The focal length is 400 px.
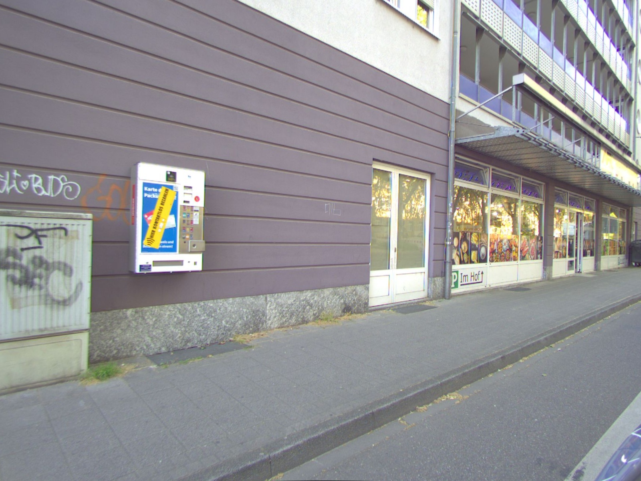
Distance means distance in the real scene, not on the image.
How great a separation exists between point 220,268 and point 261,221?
0.80m

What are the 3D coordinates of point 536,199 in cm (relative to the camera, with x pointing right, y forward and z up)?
(645, 1179, 118)

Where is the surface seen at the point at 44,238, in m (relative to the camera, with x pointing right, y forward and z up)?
(-2.23, 3.25, 0.02)

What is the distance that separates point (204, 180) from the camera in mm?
4292

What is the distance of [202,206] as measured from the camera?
13.9ft

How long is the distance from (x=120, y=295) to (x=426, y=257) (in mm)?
5702

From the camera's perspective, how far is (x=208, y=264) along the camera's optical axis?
4.59 meters

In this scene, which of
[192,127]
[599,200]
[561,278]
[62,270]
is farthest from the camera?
[599,200]

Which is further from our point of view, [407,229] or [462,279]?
[462,279]

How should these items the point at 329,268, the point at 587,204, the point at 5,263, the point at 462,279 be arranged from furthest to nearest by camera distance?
the point at 587,204 > the point at 462,279 > the point at 329,268 > the point at 5,263

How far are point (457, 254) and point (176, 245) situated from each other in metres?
6.49

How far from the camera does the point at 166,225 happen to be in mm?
3992

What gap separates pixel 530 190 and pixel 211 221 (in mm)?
12432

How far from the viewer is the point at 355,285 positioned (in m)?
6.29

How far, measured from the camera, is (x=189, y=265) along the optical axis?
4.15 m

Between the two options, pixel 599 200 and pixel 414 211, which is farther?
pixel 599 200

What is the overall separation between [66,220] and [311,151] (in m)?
3.20

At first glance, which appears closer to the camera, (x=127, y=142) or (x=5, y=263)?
(x=5, y=263)

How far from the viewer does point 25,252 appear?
124 inches

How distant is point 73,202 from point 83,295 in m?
0.84

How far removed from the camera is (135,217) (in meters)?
3.94

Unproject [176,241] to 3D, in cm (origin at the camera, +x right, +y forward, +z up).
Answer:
(-146, 405, -1)

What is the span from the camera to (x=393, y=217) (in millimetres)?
7133
